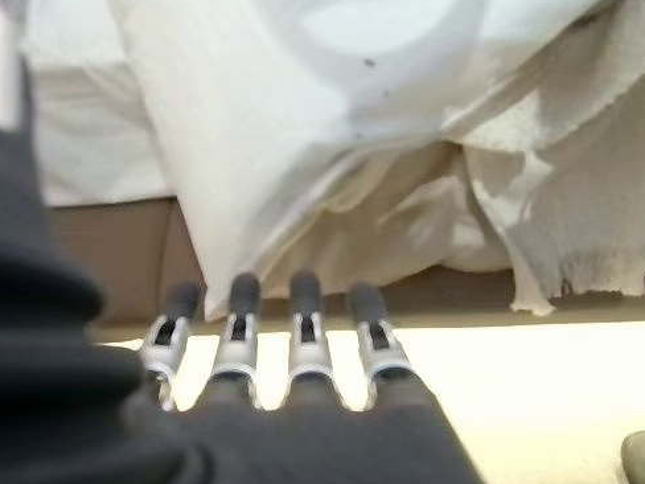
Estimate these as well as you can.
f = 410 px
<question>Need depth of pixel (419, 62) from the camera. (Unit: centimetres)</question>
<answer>around 29.6 cm</answer>
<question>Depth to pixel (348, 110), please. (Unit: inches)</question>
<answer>around 11.7 in</answer>
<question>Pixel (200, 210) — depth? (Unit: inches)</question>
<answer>around 13.2 in</answer>
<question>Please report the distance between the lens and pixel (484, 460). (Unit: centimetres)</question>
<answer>around 56.0 cm</answer>
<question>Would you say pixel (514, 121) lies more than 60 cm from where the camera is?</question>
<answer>no</answer>
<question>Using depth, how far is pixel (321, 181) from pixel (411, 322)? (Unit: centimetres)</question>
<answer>around 22.4 cm</answer>
